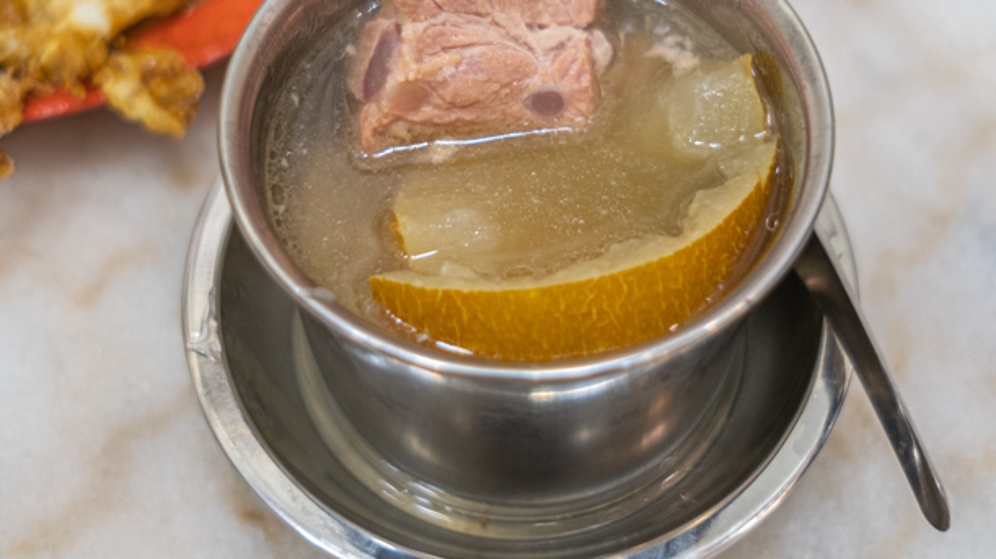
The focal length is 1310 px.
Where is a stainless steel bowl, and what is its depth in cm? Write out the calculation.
Location: (486, 533)
Edges: (207, 416), (804, 470)
Span in pixels = √((804 − 207)² + (470 − 416)²) = 599 px
Actual span ≈ 12.1 cm
Depth = focal length × actual span ÷ span in pixels = 1310 × 12.1 ÷ 599 = 26.5 cm
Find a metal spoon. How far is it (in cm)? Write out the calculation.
Location: (872, 380)
Edges: (810, 237), (947, 527)
Span in pixels = √((947 − 810)² + (527 − 237)²) = 321 px
Actual span ≈ 6.0 cm
Depth = focal length × actual span ÷ span in pixels = 1310 × 6.0 ÷ 321 = 24.5 cm
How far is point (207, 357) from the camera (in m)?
0.269
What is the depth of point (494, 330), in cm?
23.8
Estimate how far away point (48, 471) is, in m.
0.295
